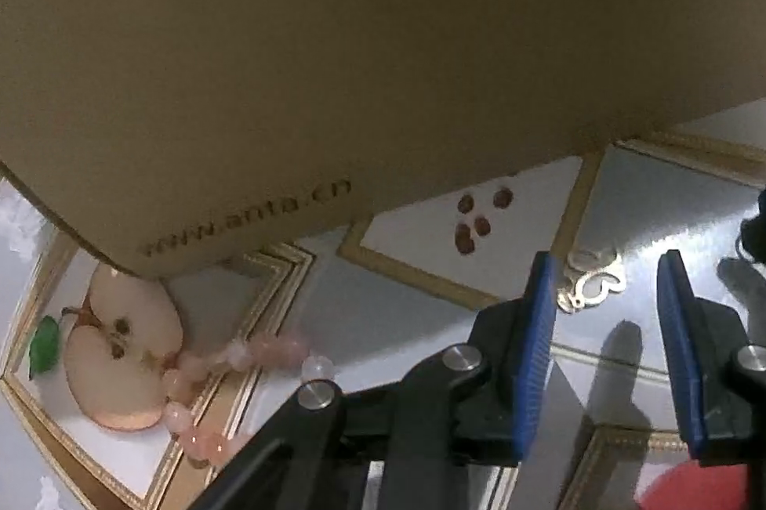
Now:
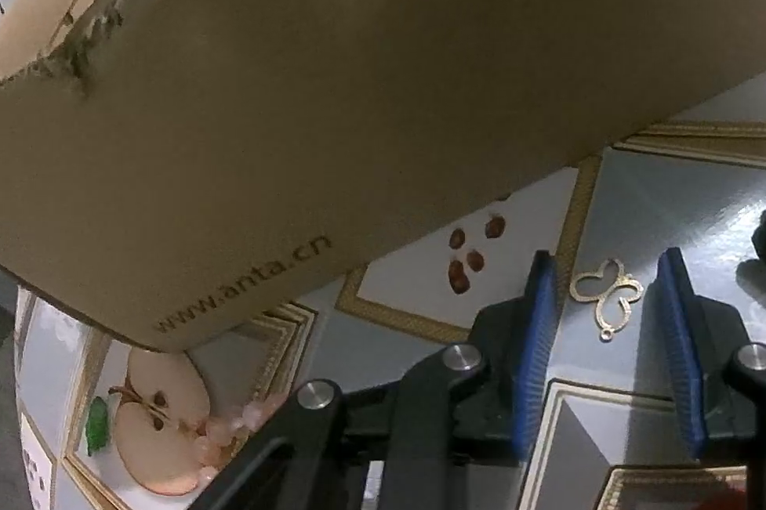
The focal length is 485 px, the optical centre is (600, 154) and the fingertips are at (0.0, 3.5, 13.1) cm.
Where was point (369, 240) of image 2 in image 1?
[385, 192]
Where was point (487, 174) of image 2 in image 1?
[503, 149]
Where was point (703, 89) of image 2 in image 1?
[700, 108]
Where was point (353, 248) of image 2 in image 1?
[367, 198]
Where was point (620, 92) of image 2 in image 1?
[639, 99]
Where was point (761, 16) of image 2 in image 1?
[761, 54]
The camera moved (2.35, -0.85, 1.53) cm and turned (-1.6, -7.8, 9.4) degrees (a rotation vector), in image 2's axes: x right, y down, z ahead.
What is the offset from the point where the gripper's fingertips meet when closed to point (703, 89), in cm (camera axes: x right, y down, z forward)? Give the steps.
Same point in image 1: (700, 108)
Lens distortion: small
Corrected for the turn = (700, 108) rotated by (1.6, 7.8, -9.4) degrees = (761, 70)
Parallax in x = 761 − 703 = 58 px
Pixels from centre = 761 − 600 = 161 px
Depth = (focal length × move right − pixels from centre × move ahead) ÷ parallax = (485 × 2.35 − 161 × 1.53) ÷ 58 = (1139.75 − 246.33) ÷ 58 = 893.42 ÷ 58 = 15.4 cm
Right of the camera = (x − centre x) × depth ÷ focal length = (703 − 600) × 15.4 ÷ 485 = 3.3 cm
Down from the camera = (y − centre y) × depth ÷ focal length = (89 − 154) × 15.4 ÷ 485 = -2.1 cm
From the fingertips = (right, down, depth) − fingertips = (3.3, -2.1, 15.4) − (0.0, 3.5, 13.1) = (3.3, -5.6, 2.3) cm
Between the fingers? no
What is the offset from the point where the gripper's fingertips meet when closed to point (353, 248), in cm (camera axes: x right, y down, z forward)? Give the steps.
Same point in image 1: (367, 198)
Lens distortion: too large to triangulate
Estimated depth ≈ 12.4 cm
Right of the camera ≈ -7.1 cm
Down from the camera ≈ 2.7 cm
From the fingertips = (right, down, depth) − fingertips = (-7.1, 2.7, 12.4) − (0.0, 3.5, 13.1) = (-7.1, -0.8, -0.7) cm
Between the fingers? no
